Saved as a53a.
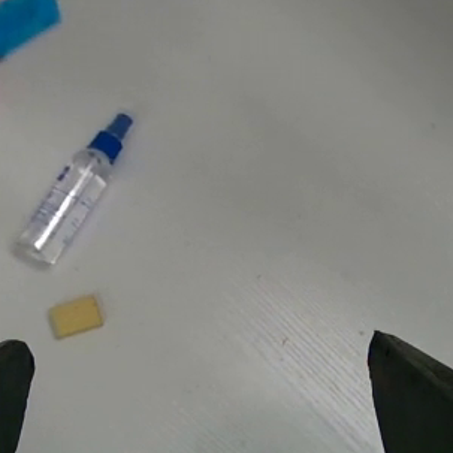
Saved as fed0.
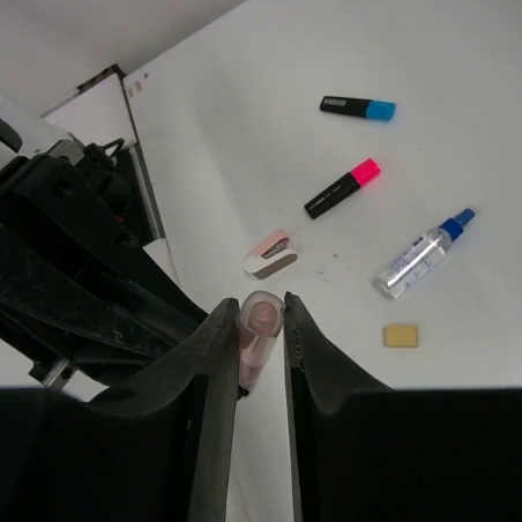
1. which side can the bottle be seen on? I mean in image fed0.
Right.
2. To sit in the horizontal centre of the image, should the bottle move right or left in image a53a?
Right.
